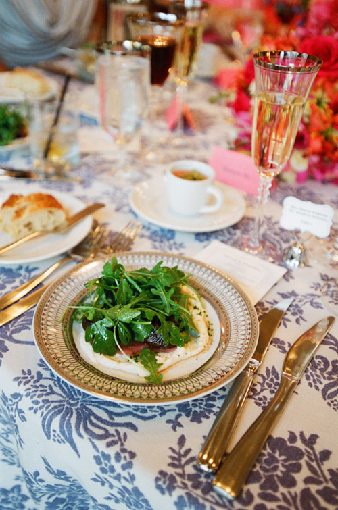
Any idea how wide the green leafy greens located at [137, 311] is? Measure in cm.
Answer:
11.6 cm.
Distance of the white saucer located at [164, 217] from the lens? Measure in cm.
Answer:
75.0 cm.
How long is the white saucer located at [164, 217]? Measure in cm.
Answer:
15.4 cm.
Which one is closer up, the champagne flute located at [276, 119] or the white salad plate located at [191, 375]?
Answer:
The white salad plate.
